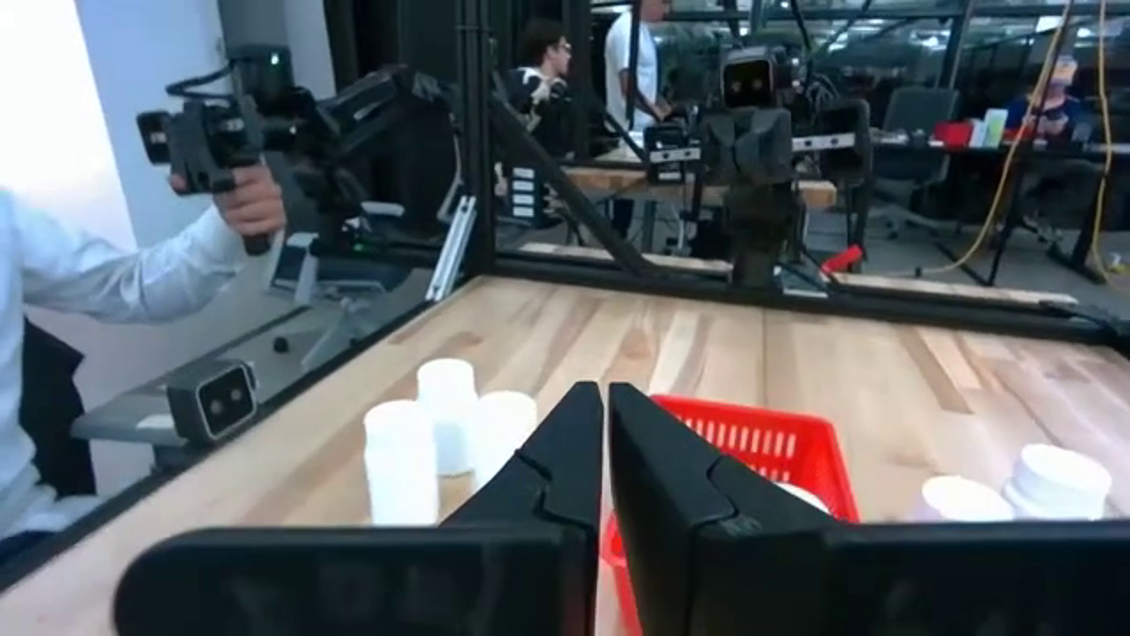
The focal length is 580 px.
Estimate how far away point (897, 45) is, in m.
4.002
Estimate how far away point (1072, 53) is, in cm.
353.0
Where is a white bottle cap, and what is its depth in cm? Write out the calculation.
Pixel: (956, 500)
Opposite edges: (918, 499), (1001, 497)
Size in the image = sqrt((1001 - 918)^2 + (499 - 497)^2) = 83 px
True size ≈ 3.8 cm
Depth = focal length * true size / size in the image = 580 * 3.8 / 83 = 26.6 cm
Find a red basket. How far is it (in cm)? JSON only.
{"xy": [783, 442], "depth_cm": 35.8}
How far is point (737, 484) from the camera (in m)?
0.067
